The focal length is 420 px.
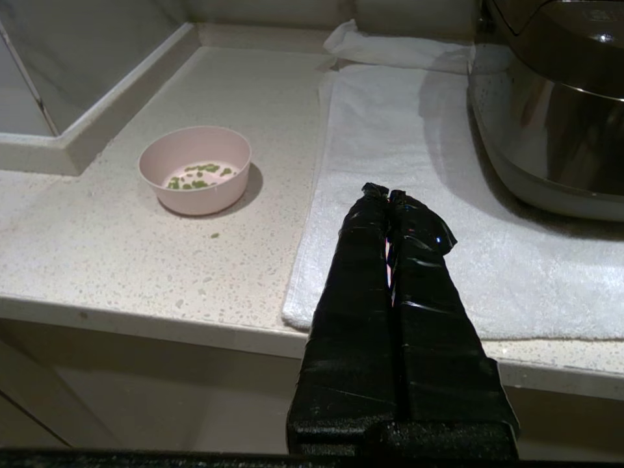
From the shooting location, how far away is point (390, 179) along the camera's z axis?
1.610ft

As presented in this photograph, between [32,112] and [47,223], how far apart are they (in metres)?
0.13

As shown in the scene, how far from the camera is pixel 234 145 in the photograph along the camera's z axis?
1.678 ft

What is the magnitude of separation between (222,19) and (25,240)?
0.54 metres

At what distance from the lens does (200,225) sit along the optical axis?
461mm

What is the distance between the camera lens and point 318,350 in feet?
0.27

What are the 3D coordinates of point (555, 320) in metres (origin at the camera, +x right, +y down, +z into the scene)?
(0.211, 0.075, 0.351)

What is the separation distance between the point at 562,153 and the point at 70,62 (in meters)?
0.55

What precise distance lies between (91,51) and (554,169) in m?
0.56

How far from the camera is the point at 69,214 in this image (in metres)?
0.48

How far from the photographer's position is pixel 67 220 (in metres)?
0.48

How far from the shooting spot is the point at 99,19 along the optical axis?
0.57 m

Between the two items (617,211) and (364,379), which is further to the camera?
(617,211)

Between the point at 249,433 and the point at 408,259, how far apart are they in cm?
56.1

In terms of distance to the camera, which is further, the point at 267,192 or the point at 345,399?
the point at 267,192

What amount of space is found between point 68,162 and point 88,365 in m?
0.24

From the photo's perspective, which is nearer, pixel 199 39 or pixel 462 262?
pixel 462 262

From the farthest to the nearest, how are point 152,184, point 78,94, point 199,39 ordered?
point 199,39, point 78,94, point 152,184

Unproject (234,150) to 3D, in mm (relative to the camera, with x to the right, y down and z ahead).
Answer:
(-90, -99, 512)

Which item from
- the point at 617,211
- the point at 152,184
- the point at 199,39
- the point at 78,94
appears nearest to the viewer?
the point at 617,211

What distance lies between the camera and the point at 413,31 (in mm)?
746

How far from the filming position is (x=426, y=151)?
53.4 cm

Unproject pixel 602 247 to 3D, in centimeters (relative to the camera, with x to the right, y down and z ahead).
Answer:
(29.0, 1.3, 40.1)
